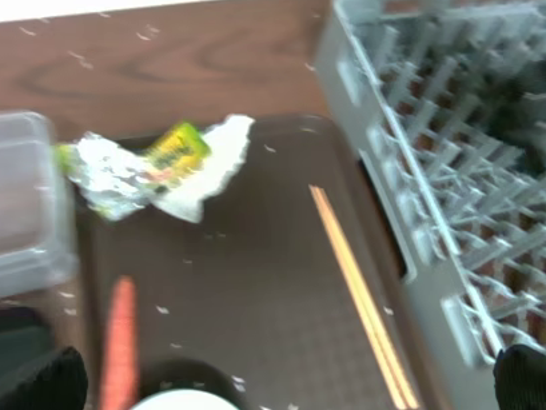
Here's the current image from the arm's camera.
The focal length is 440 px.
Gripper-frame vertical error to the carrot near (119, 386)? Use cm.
down 21 cm

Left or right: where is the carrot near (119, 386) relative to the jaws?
left

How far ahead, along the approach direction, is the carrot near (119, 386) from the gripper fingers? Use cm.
about 18 cm

